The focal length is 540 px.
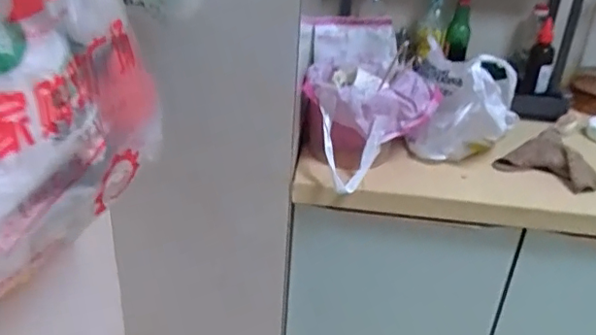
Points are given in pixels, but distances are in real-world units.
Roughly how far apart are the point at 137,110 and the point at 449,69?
25.11 inches

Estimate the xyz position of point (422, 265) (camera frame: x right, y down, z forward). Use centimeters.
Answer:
(22.9, 18.0, 101.6)

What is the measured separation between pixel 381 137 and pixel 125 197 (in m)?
0.458

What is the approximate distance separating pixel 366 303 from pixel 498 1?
0.747 m

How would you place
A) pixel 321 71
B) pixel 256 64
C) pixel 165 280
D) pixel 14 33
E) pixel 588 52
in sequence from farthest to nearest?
pixel 588 52
pixel 165 280
pixel 321 71
pixel 256 64
pixel 14 33

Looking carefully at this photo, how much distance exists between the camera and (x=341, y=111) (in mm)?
925

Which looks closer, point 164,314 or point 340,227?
point 340,227

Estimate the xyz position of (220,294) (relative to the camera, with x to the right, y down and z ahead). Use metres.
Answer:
(-0.167, 0.273, 1.177)

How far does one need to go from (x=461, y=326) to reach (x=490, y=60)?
51.2cm

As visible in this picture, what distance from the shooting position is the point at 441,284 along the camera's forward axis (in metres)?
1.036

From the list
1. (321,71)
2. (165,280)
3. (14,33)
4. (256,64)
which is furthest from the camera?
(165,280)

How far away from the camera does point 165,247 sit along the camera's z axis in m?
1.071

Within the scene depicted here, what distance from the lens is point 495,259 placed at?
3.197ft

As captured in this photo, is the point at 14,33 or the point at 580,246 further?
the point at 580,246

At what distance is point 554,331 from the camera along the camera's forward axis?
1088mm

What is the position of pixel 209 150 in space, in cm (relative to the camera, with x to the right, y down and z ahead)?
(-15.0, -3.0, 91.2)

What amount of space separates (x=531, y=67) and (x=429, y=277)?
0.548m

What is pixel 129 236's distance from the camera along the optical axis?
1028 mm

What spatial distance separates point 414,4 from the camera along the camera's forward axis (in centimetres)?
125.3

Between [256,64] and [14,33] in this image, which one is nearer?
[14,33]

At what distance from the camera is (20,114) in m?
0.413

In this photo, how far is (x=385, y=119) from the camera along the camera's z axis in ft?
2.977

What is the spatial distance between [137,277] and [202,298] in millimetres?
152
